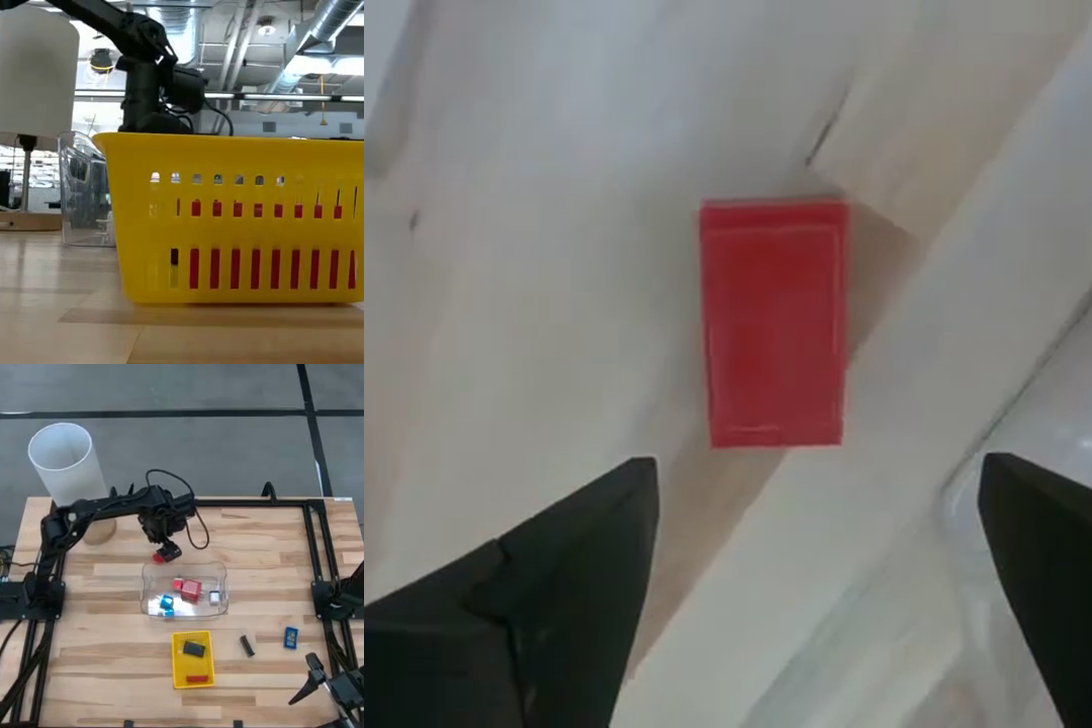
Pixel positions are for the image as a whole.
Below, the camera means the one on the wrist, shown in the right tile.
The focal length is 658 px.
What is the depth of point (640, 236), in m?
0.170
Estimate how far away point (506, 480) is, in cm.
19.7
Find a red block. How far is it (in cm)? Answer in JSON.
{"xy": [773, 320], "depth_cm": 16.5}
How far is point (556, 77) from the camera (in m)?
0.154
